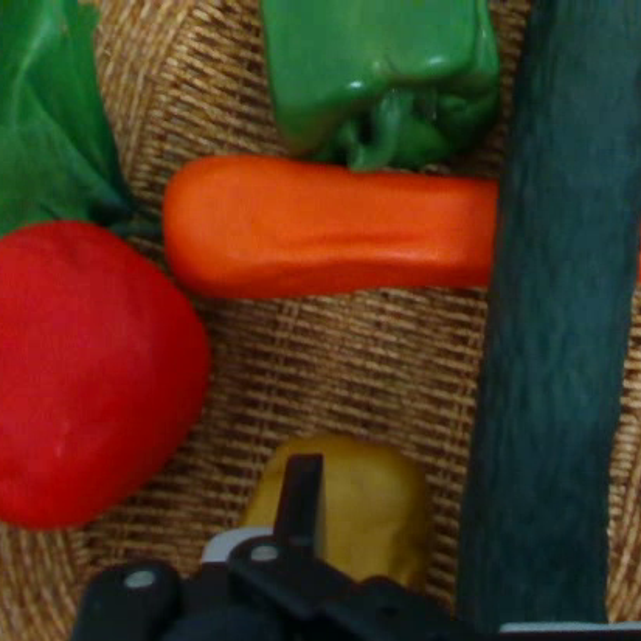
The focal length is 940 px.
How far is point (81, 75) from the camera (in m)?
0.267
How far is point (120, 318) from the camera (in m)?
0.243
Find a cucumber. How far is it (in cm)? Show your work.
Pixel: (562, 312)
Edge pixels: (490, 304), (630, 319)
Size in the image = sqrt((630 - 490)^2 + (319 - 304)^2) = 141 px
Real size ≈ 3.4 cm
Distance from the camera = focal length * real size / size in the image = 940 * 3.4 / 141 = 22.7 cm
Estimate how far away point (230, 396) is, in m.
0.296
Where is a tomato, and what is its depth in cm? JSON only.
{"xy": [50, 373], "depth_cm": 23.4}
